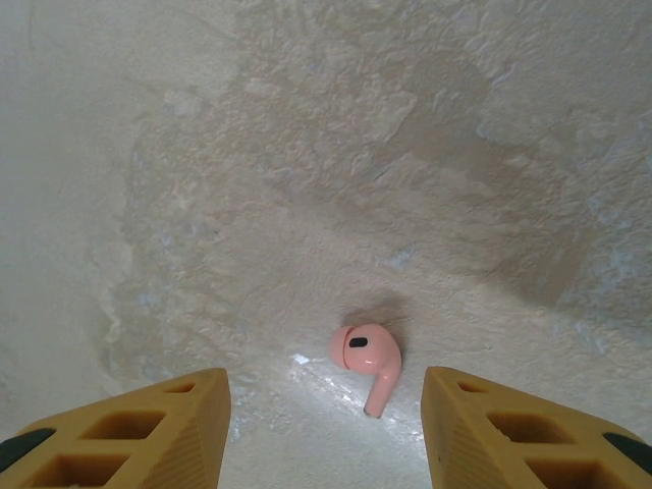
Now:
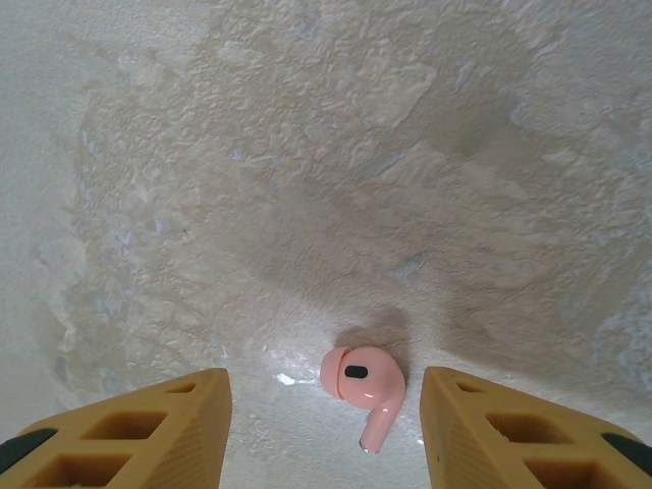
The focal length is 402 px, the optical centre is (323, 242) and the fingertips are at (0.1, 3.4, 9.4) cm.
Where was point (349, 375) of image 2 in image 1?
[353, 345]
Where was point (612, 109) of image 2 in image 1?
[554, 123]
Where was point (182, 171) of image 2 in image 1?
[215, 183]
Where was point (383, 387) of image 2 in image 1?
[381, 354]
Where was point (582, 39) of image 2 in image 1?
[526, 70]
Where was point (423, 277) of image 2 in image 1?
[413, 264]
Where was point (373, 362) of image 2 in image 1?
[372, 334]
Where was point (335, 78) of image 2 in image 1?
[338, 105]
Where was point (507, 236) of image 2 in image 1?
[479, 227]
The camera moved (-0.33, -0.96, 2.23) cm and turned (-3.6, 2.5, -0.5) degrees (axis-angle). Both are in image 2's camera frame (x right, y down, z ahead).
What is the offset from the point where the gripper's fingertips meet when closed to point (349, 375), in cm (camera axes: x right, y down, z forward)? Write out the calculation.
Match in image 1: (353, 345)
Lens distortion: small
Without the rotation = (353, 345) rotated by (3.6, -2.5, 0.5) degrees = (334, 318)
Disparity in y = 318 - 375 = -57 px
Pixels from centre = 318 - 242 = 76 px
Depth = (focal length * move down - pixels from centre * move ahead) / disparity = (402 * (-0.96) - 76 * 2.23) / (-57) = (-385.92 - 169.48) / (-57) = -555.4 / (-57) = 9.7 cm
Right of the camera = (x - centre x) * depth / focal length = (349 - 323) * 9.7 / 402 = 0.6 cm
Down from the camera = (y - centre y) * depth / focal length = (375 - 242) * 9.7 / 402 = 3.2 cm
Offset = (right, down, depth) - fingertips = (0.6, 3.2, 9.7) - (0.1, 3.4, 9.4) = (0.5, -0.2, 0.3) cm
Between the fingers? yes
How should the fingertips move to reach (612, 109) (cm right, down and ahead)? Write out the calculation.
Match in image 1: (554, 123)
Lens distortion: small
Without the rotation = (554, 123) rotated by (3.6, -2.5, 0.5) degrees = (537, 100)
Disparity in x = 537 - 612 = -75 px
Pixels from centre = 537 - 323 = 214 px
Depth = (focal length * move right - pixels from centre * move ahead) / disparity = (402 * (-0.33) - 214 * 2.23) / (-75) = (-132.66 - 477.22) / (-75) = -609.88 / (-75) = 8.1 cm
Right of the camera = (x - centre x) * depth / focal length = (612 - 323) * 8.1 / 402 = 5.8 cm
Down from the camera = (y - centre y) * depth / focal length = (109 - 242) * 8.1 / 402 = -2.7 cm
Offset = (right, down, depth) - fingertips = (5.8, -2.7, 8.1) - (0.1, 3.4, 9.4) = (5.7, -6.1, -1.3) cm
Between the fingers? no
